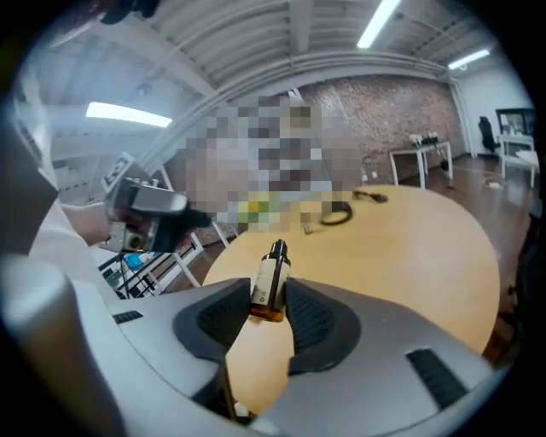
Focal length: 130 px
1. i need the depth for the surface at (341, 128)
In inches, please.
Around 76.3 in.
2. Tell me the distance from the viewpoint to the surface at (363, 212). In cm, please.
Around 45.6 cm.
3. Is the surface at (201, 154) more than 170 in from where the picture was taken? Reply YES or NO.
NO.
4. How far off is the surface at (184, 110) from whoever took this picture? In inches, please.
Around 73.7 in.
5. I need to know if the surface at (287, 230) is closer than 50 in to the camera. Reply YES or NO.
YES.
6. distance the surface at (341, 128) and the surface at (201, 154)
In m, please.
Around 2.805 m.
